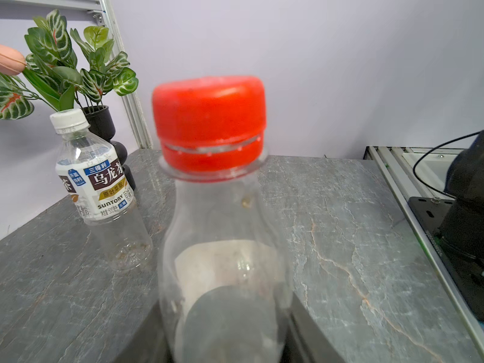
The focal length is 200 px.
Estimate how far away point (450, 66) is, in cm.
42.7
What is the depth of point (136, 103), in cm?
67.5
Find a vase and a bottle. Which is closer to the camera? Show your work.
Vase: pixel (98, 116), depth ≈ 38.8 cm
Bottle: pixel (88, 167), depth ≈ 21.7 cm
Comparison: 21.7 < 38.8
Closer to the camera: bottle
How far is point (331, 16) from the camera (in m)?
0.440
